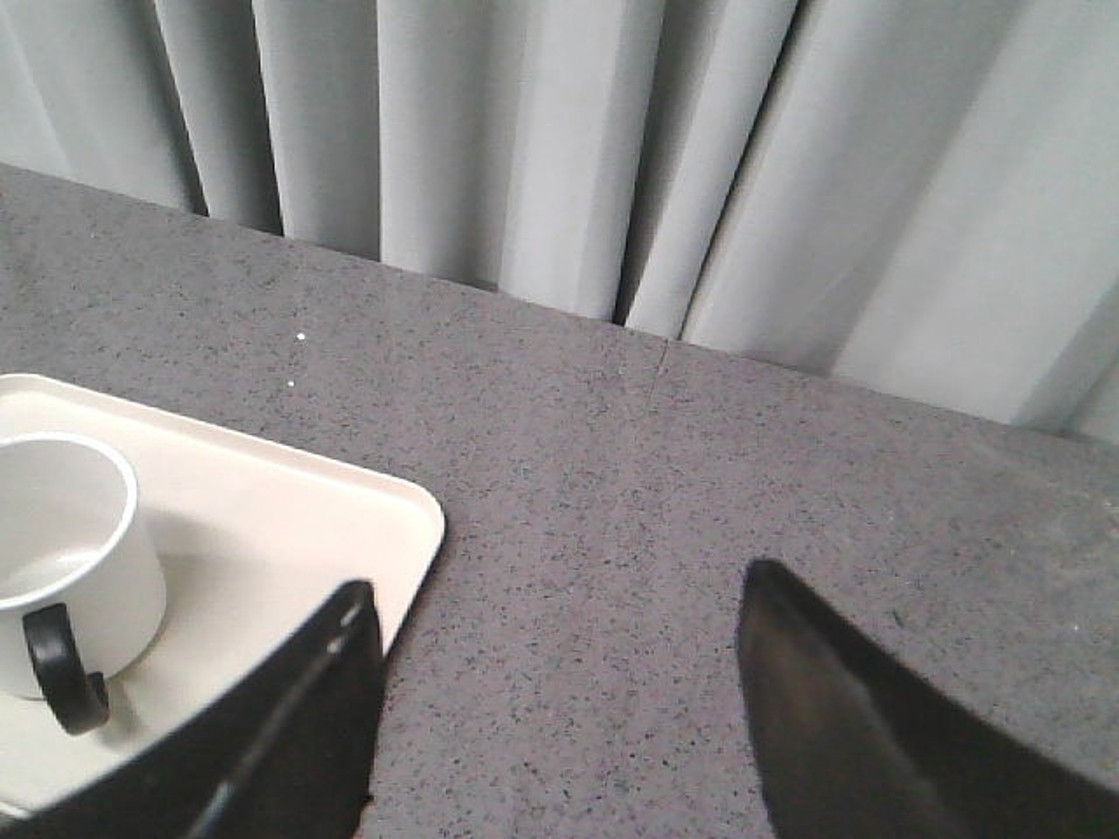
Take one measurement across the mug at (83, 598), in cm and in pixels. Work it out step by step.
Physical span: about 12.9 cm
Edges: (83, 436), (83, 731)
Span in pixels = 731 - 436 = 295 px
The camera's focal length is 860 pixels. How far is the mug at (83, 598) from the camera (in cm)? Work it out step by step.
Distance from the camera = focal length * physical span / span in pixels = 860 * 12.9 / 295 = 37.6 cm
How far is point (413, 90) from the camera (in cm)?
56.6
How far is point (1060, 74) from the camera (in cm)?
47.9
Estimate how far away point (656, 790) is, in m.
0.397
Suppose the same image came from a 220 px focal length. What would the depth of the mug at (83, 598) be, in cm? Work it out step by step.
Distance from the camera = focal length * physical span / span in pixels = 220 * 12.9 / 295 = 9.6 cm
